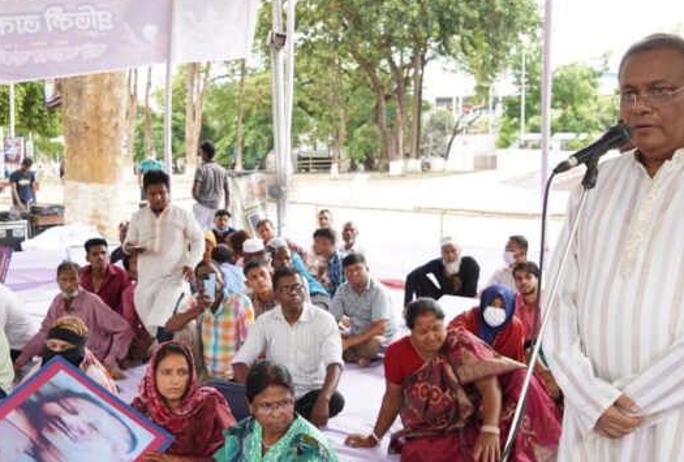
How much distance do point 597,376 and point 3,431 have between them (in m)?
1.93

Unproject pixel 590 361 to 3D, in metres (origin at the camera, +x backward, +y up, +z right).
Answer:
(-1.90, -0.29, 0.55)

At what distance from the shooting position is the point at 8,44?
28.5ft

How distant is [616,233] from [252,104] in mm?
29912

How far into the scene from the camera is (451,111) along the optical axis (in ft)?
117

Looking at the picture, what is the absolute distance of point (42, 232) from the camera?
39.4 ft

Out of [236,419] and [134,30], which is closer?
[236,419]

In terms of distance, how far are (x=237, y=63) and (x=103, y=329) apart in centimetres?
2439

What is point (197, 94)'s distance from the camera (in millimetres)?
26959

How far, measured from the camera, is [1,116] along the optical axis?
24.4 m

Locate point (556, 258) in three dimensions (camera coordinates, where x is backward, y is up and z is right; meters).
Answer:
(-1.91, -0.06, 0.48)

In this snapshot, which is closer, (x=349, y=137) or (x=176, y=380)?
(x=176, y=380)

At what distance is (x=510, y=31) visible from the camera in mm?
23331

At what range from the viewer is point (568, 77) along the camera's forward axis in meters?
29.4

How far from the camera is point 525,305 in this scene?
4.76 meters

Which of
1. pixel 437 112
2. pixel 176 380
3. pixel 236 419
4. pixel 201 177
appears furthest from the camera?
pixel 437 112

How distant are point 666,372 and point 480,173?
25114 millimetres

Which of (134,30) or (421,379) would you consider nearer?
(421,379)

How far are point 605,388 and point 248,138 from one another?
31.4 metres

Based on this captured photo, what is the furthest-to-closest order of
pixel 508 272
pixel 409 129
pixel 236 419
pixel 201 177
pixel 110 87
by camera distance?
pixel 409 129 > pixel 110 87 > pixel 201 177 > pixel 508 272 > pixel 236 419

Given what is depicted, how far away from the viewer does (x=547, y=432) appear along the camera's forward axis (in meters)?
3.65

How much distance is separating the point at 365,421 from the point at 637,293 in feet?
9.74

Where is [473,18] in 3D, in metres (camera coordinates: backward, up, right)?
(-22.85, 5.71, 3.52)
